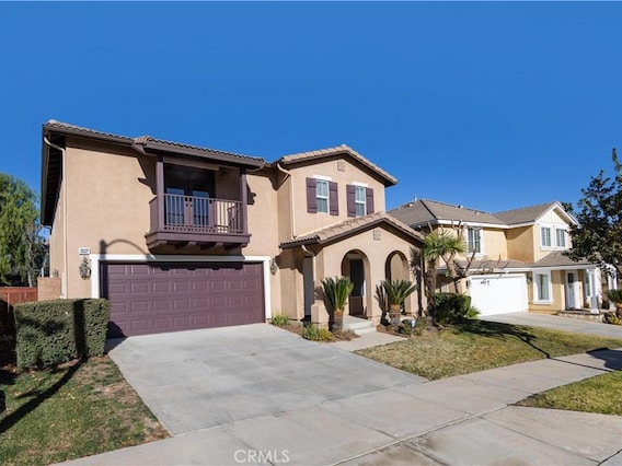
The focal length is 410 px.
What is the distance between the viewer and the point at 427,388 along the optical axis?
8.76 metres

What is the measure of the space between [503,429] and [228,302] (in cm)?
1016

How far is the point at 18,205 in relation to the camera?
31781 mm

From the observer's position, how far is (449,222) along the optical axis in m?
22.6

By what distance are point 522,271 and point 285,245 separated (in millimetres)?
16517

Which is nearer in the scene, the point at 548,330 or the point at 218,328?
the point at 218,328

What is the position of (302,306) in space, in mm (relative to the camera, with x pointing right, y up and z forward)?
(-316, -2769, 15545)

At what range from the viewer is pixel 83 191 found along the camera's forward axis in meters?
12.0

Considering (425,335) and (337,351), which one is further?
(425,335)

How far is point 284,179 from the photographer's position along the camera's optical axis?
1613 cm

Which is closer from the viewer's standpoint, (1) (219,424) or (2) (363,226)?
(1) (219,424)

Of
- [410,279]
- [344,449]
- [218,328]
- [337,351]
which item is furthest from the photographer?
[410,279]

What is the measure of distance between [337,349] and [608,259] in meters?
7.36

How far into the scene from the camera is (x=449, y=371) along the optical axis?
1028cm

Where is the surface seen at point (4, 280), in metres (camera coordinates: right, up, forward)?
(-22.36, -3.48, 29.55)

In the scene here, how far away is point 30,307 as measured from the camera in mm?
8732

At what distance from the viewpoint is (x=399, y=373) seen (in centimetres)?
995

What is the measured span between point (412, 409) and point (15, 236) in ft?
112

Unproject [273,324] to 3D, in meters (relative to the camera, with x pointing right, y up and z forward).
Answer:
(-1.40, -3.37, 15.25)

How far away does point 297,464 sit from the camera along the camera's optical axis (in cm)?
508

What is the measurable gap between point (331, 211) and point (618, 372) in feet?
34.1

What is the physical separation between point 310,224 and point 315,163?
8.38 ft

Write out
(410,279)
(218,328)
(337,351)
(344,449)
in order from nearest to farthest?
(344,449) → (337,351) → (218,328) → (410,279)
